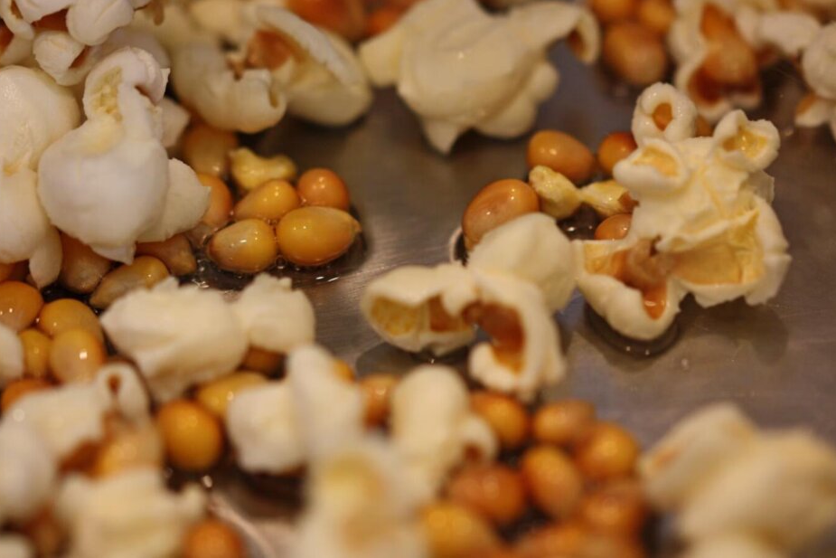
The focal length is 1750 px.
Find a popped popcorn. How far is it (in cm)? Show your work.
Pixel: (689, 223)
Edge pixels: (622, 333), (750, 122)
Apparent size = √((750 - 622)² + (333 - 122)²) = 247 px
Actual size ≈ 2.5 cm
Distance = focal length × actual size / apparent size = 1750 × 2.5 / 247 = 17.7 cm
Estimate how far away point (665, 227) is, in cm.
17.6
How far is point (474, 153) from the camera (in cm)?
20.4
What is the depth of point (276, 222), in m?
0.19
